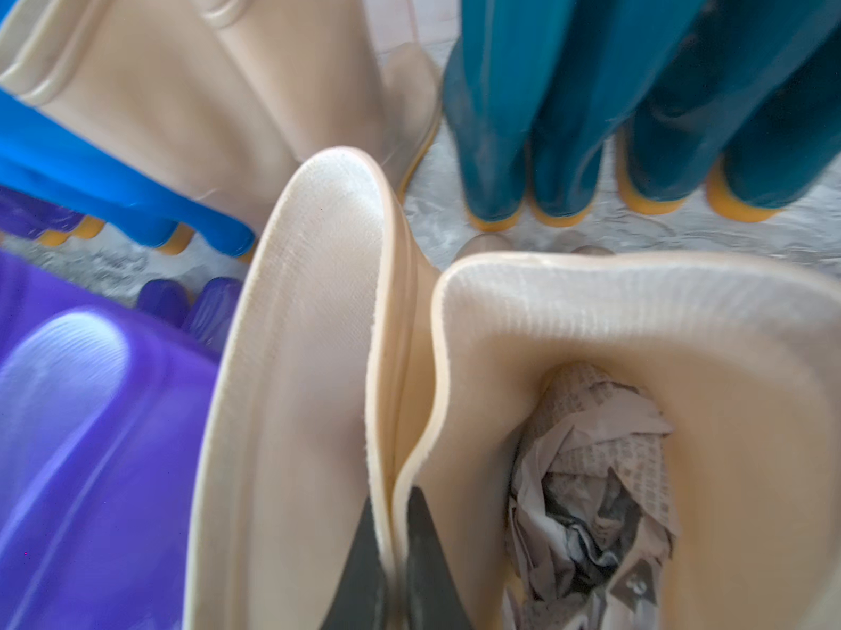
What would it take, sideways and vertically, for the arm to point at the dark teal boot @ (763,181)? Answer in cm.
27.8 centimetres to the right and 4.6 centimetres up
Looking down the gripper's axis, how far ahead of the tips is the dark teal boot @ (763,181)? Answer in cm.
around 22.3 centimetres
